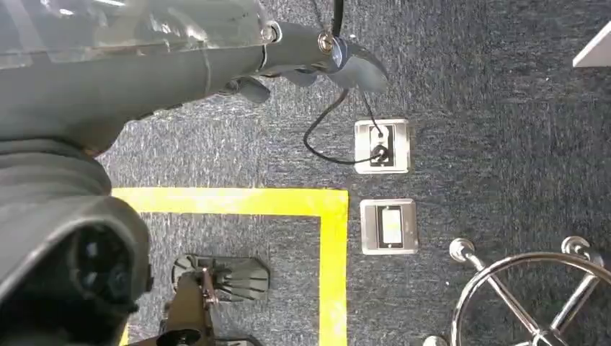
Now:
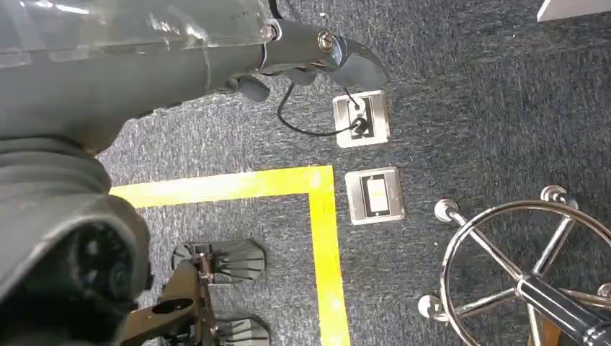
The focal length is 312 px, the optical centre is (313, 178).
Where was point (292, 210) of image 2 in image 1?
[301, 232]
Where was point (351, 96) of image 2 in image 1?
[375, 122]
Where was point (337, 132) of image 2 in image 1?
[356, 157]
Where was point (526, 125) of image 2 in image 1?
[552, 171]
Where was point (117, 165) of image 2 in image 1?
[126, 166]
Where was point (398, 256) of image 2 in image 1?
[407, 291]
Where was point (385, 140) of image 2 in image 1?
[404, 170]
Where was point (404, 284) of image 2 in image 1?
[410, 321]
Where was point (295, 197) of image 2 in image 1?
[307, 219]
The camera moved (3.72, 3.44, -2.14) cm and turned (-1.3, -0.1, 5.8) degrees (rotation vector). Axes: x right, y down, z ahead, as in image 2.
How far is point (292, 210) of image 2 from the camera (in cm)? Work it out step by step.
In image 1: (301, 232)
Lens distortion: small
With the camera's turn undone = (301, 232) rotated by (1.3, 0.1, -5.8) degrees = (307, 226)
Shift in y = 226 - 210 = 16 px
Pixels from centre = 226 - 178 = 48 px
Depth = (focal length · move down - pixels from centre · move ahead) / shift = (312 · 3.44 - 48 · (-2.14)) / 16 = (1073.28 - (-102.72)) / 16 = 1176 / 16 = 73.5 cm
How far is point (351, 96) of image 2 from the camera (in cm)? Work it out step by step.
In image 1: (375, 122)
Lens distortion: small
With the camera's turn undone = (375, 122) rotated by (1.3, 0.1, -5.8) degrees = (369, 109)
Shift in x = 369 - 351 = 18 px
Pixels from centre = 369 - 313 = 56 px
Depth = (focal length · move right - pixels from centre · move ahead) / shift = (312 · 3.72 - 56 · (-2.14)) / 18 = (1160.64 - (-119.84)) / 18 = 1280.48 / 18 = 71.1 cm
